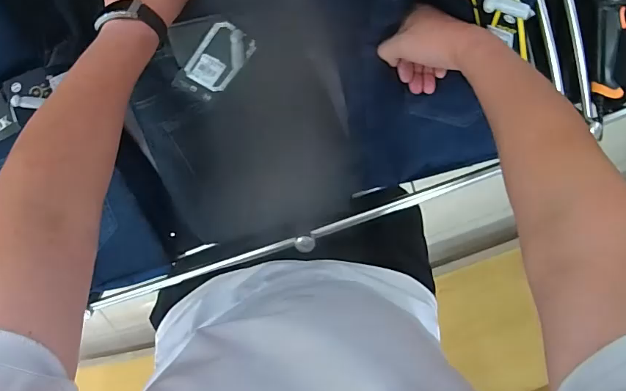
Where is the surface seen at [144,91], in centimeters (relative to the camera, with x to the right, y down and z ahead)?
(-21.1, -13.3, 53.3)

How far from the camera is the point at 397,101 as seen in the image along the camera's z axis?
0.527 metres

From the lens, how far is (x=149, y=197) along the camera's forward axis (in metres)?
0.608

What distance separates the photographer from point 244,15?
50.3 cm

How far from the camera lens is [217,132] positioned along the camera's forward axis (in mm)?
578

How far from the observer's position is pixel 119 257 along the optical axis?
62.5 centimetres

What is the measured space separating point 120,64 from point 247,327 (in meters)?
0.247

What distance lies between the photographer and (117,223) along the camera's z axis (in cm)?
60.7

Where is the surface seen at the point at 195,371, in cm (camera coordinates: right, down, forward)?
(-7.9, 12.1, 28.8)

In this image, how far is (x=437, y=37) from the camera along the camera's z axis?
0.432 meters

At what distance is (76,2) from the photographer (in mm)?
448

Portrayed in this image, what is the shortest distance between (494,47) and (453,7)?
0.099 m

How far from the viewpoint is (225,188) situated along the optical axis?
62.4cm

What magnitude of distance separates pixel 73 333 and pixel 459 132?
44.5 centimetres

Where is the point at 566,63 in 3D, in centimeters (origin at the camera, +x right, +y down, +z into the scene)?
(32.9, -16.9, 49.9)
